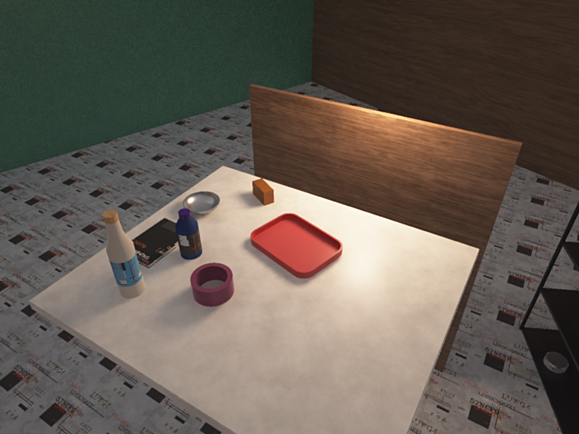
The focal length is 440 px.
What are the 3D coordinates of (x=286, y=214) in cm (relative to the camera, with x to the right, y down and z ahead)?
(-1.0, -0.8, 128.9)

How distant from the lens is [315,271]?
3.653 feet

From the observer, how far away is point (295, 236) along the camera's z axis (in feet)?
4.05

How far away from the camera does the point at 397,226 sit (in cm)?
127.5

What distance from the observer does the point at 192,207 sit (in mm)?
1346

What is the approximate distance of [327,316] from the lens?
3.301 feet

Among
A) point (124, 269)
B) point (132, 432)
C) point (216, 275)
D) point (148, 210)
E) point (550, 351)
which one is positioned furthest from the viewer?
point (148, 210)

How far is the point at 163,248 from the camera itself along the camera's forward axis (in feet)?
3.88

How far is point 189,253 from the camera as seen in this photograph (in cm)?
114.7

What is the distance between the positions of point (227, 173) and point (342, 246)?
0.55 m

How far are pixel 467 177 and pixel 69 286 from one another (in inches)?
44.97

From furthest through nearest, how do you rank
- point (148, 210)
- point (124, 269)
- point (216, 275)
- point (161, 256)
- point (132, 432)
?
point (148, 210), point (132, 432), point (161, 256), point (216, 275), point (124, 269)

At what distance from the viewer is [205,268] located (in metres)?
1.07

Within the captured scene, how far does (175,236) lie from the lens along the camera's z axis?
1.23 m

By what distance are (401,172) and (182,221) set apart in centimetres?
72.7

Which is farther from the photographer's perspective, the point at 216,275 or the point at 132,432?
the point at 132,432

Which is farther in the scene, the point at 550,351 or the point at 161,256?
the point at 550,351

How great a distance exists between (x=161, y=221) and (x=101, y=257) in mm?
197

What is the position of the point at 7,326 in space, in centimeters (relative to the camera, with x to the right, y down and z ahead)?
(-129.5, 50.2, 200.9)

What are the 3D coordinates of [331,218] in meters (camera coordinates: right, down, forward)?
(0.126, 0.003, 1.308)

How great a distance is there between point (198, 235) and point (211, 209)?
0.17 m

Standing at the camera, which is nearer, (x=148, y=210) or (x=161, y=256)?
(x=161, y=256)

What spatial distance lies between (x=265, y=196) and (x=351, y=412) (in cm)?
69.9
